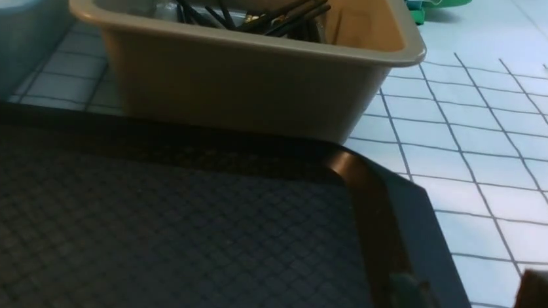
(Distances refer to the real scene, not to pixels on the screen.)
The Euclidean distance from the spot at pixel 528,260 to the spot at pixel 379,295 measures 11.5 centimeters.
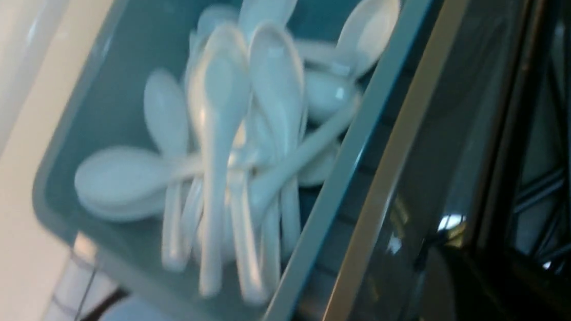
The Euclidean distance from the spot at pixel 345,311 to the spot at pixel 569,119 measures 18.6 centimeters.
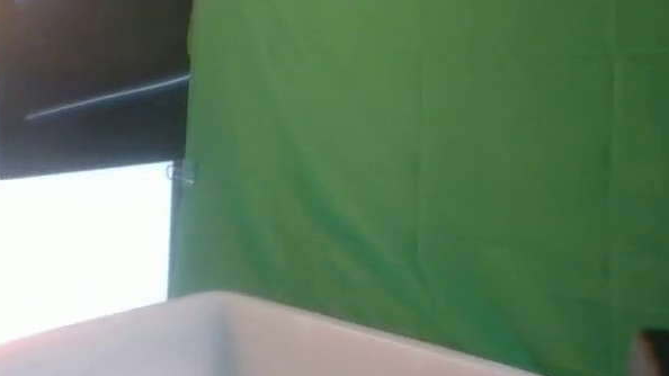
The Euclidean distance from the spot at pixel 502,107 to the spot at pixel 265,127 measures 27.7 centimeters.
